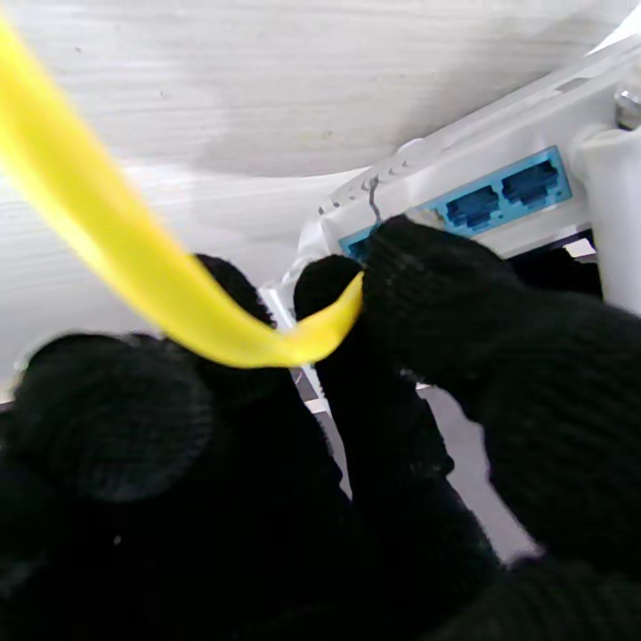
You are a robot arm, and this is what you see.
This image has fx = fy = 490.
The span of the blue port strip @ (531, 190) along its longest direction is 3 cm.
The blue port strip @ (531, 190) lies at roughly 11 cm from the camera.
